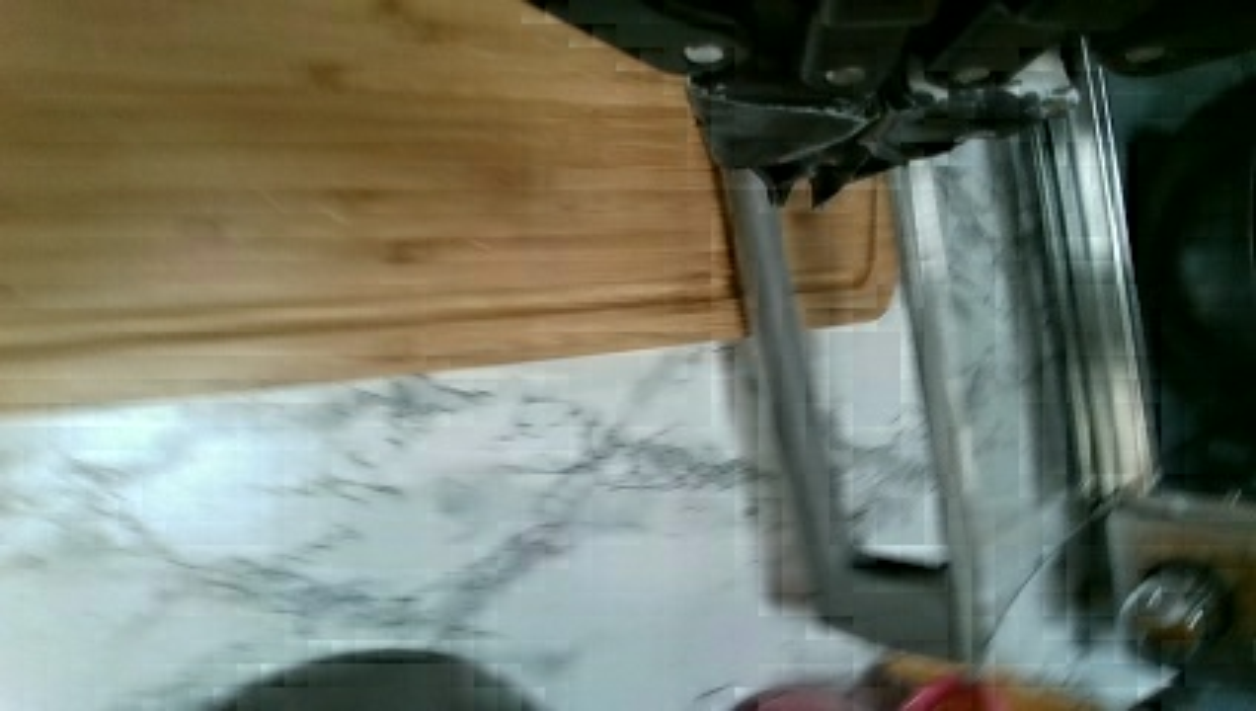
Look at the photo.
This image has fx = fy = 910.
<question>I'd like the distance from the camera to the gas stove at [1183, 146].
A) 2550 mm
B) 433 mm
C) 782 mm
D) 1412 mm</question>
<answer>B) 433 mm</answer>
